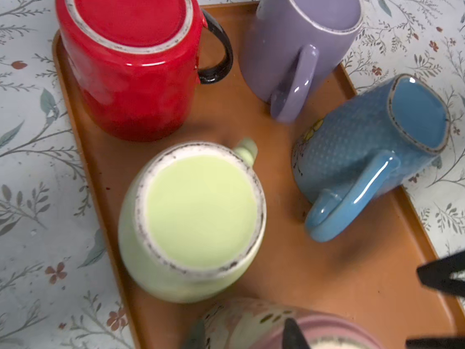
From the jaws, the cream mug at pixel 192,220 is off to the left as seen in the photo.
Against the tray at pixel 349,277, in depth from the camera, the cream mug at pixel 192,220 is closer.
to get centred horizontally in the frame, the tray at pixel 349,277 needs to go left.
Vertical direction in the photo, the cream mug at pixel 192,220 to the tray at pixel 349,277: down.
